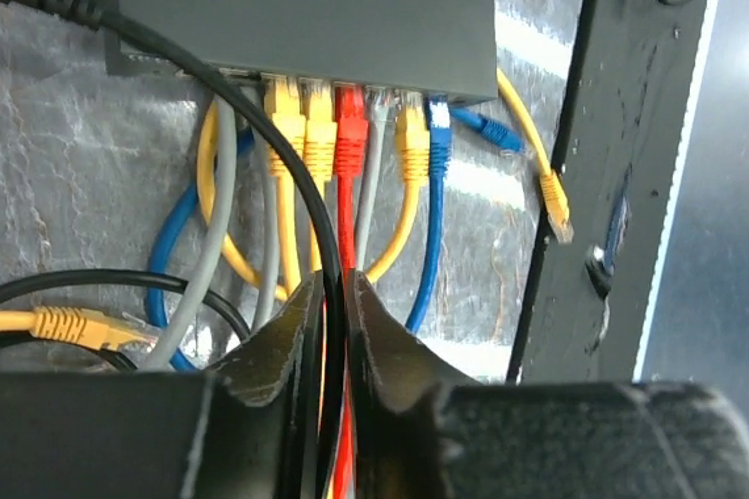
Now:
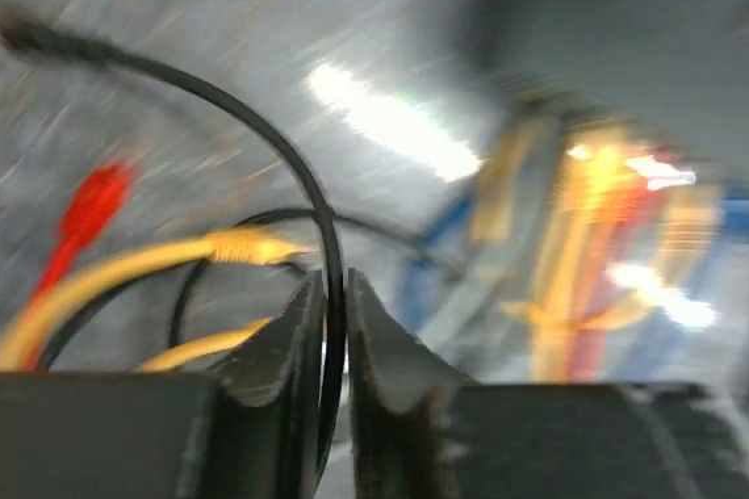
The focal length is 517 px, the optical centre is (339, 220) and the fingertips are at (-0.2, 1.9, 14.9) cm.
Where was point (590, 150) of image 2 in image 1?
[296, 104]
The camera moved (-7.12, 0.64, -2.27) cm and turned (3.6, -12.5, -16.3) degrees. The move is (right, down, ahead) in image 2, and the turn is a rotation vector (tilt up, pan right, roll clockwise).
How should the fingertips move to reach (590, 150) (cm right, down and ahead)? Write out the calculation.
In image 1: (296, 104)
Lens distortion: small
With the camera's turn undone = (296, 104) rotated by (-3.6, 12.5, 16.3) degrees = (438, 145)
Disparity in x = 438 - 590 = -152 px
Pixels from centre = 438 - 339 = 99 px
Depth = (focal length * move right - pixels from centre * move ahead) / disparity = (517 * (-7.12) - 99 * (-2.27)) / (-152) = (-3681.04 - (-224.73)) / (-152) = -3456.31 / (-152) = 22.7 cm
Right of the camera = (x - centre x) * depth / focal length = (590 - 339) * 22.7 / 517 = 11.0 cm
Down from the camera = (y - centre y) * depth / focal length = (150 - 220) * 22.7 / 517 = -3.1 cm
From the fingertips = (right, down, depth) - fingertips = (11.0, -3.1, 22.7) - (-0.2, 1.9, 14.9) = (11.2, -5.0, 7.8) cm
Between the fingers? no
